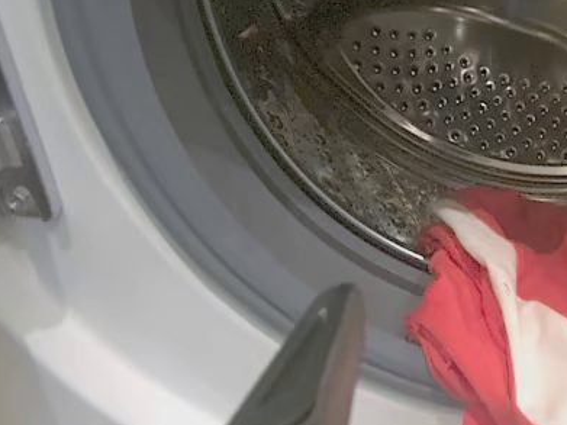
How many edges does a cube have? A cube has twelve edges.
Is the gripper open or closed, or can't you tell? Can't tell for certain
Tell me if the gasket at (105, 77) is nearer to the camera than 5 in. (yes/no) no
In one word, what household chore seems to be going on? Laundry
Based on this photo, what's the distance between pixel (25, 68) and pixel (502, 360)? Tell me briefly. A straight line from pixel (25, 68) to pixel (502, 360) would be 7.8 in long.
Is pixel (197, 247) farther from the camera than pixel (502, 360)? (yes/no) yes
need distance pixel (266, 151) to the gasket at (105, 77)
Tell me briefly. The Euclidean distance from pixel (266, 151) to the gasket at (105, 77) measures 3.9 in.
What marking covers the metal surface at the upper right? Many small round holes
